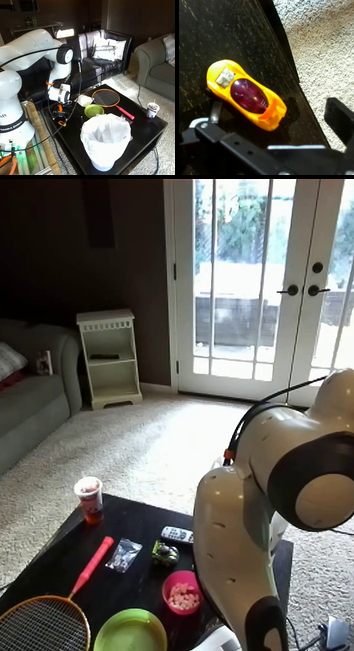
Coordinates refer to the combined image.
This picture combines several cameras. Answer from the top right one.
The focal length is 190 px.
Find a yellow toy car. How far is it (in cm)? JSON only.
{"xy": [246, 95], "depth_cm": 14.7}
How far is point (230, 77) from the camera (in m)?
0.150
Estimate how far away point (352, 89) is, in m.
0.709
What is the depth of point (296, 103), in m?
0.186
